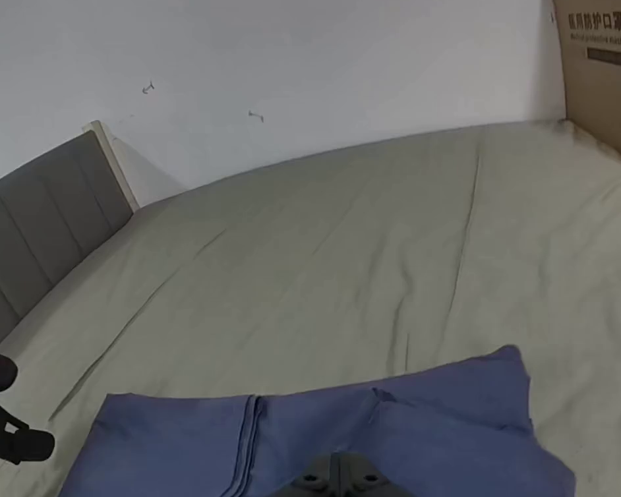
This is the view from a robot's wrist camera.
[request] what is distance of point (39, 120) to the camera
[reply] It's 127.7 centimeters away.
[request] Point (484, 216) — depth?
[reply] 51.6 centimeters from the camera.
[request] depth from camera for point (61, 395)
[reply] Point (61, 395) sits about 45.0 centimeters away.
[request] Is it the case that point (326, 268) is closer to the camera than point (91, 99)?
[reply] Yes.
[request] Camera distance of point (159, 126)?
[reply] I'd estimate 121.7 centimeters.
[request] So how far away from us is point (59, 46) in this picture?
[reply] Depth: 110.4 centimeters.
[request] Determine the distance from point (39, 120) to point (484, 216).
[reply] I get 167.5 centimeters.
